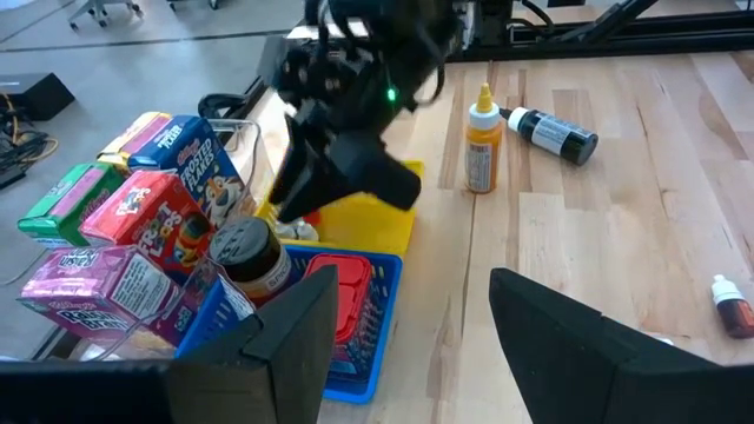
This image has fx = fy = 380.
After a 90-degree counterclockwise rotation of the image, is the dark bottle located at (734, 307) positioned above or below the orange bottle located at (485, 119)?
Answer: above
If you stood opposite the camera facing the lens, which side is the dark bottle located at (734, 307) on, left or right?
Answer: left
